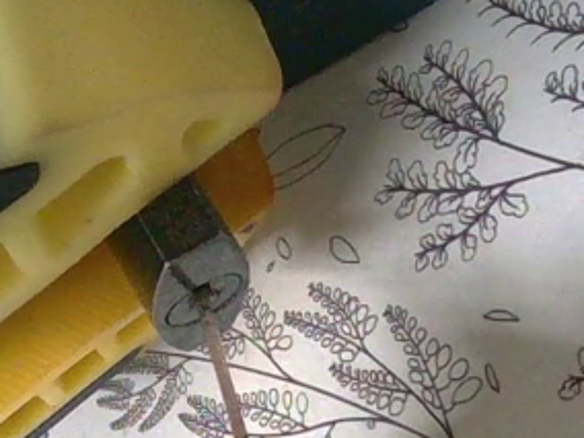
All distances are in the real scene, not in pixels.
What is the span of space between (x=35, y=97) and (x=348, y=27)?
6.8 centimetres

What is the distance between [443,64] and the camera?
0.397ft

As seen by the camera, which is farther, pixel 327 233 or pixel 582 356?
pixel 327 233

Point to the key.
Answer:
(243,430)

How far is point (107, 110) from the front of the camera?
0.071m

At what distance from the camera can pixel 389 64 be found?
128mm

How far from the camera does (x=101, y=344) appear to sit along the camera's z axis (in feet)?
0.347

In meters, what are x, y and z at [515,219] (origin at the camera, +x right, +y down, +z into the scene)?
(0.029, 0.000, 0.107)

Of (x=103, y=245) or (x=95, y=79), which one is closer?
(x=95, y=79)

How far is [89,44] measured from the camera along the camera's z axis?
0.073 m

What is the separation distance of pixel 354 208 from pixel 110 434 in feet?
0.232

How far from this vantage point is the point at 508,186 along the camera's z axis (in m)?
0.109

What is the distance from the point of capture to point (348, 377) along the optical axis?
120 mm

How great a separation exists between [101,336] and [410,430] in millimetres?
44

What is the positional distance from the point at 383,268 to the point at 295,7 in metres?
0.040

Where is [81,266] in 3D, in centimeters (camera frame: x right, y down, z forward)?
(-2.7, 0.6, 10.1)

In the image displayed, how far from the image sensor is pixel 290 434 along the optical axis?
12.5 centimetres

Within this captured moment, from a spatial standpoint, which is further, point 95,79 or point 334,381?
point 334,381
